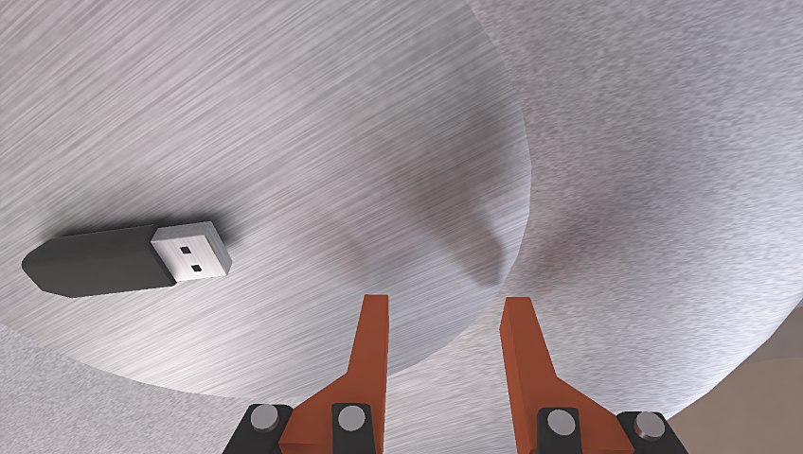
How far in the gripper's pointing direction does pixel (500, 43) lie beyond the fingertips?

About 0.010 metres along the axis.

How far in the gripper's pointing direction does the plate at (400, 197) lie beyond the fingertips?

About 0.008 metres along the axis.

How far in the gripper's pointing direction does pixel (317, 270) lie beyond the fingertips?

About 0.007 metres along the axis.

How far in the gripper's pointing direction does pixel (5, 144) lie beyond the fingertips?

About 0.008 metres along the axis.

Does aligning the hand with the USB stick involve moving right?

no

